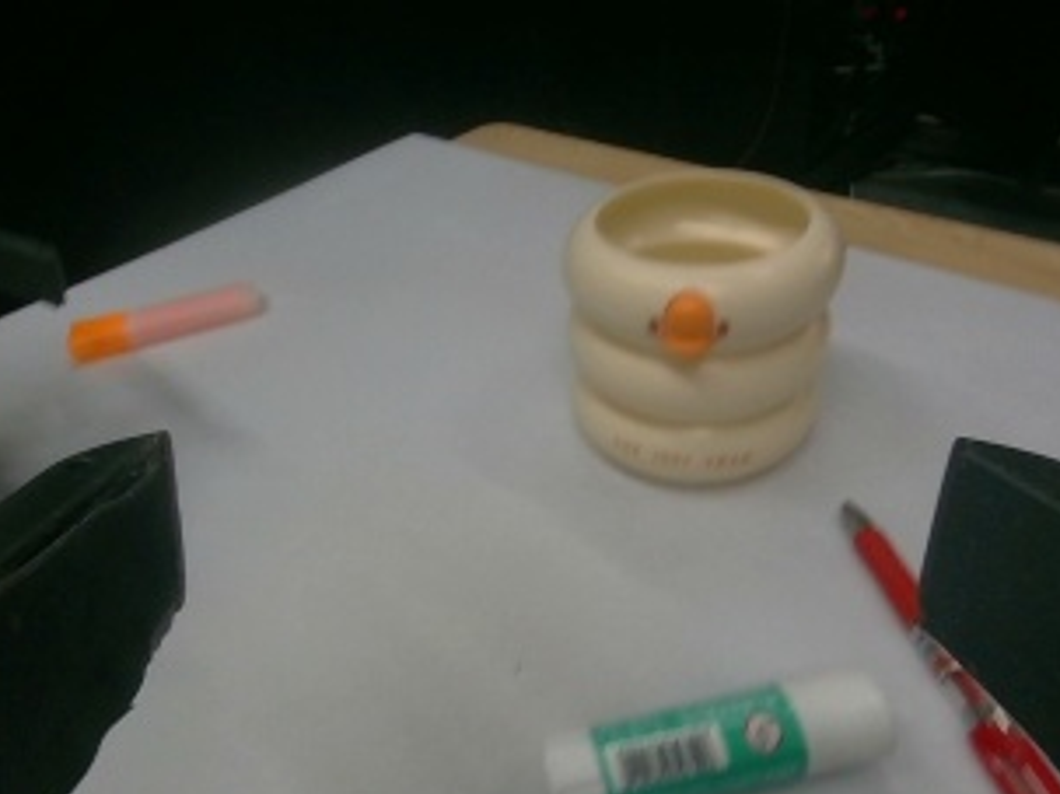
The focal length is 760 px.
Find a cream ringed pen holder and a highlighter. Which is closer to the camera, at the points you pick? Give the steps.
Cream ringed pen holder: at (701, 222), depth ≈ 32.2 cm
Highlighter: at (113, 334), depth ≈ 45.4 cm
Depths: 32.2 < 45.4
Answer: cream ringed pen holder
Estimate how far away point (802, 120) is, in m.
1.50
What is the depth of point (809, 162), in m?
1.63
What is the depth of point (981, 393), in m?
0.33
